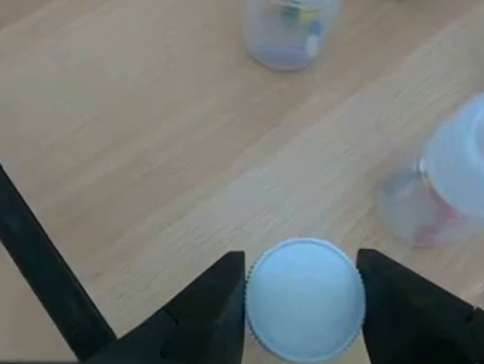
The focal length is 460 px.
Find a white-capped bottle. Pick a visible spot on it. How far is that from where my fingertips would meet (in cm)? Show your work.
Where the fingertips would meet: pixel (298, 266), depth ≈ 10.9 cm
White-capped bottle: pixel (304, 302), depth ≈ 8.8 cm
Ahead = object depth - fingertip depth = 8.8 - 10.9 = -2.1 cm
Right of the fingertips ≈ -0.1 cm
Down from the fingertips ≈ 0.3 cm
Straight-line distance = sqrt(ahead^2 + right^2 + down^2) = sqrt((-2.1)^2 + (-0.1)^2 + 0.3^2) = 2.1 cm
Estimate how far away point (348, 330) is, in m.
0.09
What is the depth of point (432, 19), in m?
0.19
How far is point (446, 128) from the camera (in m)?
0.12
